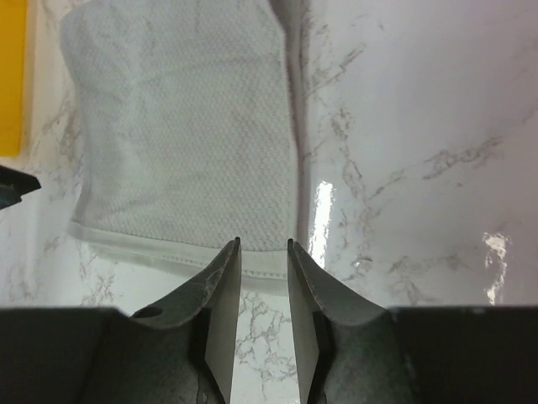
What is the remaining forward travel for the fingers to reach the grey-white woven cloth towel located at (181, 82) (mm)?

About 173 millimeters.

Which way should the end effector shift to line up with the grey-white woven cloth towel, left or right?

The answer is left.

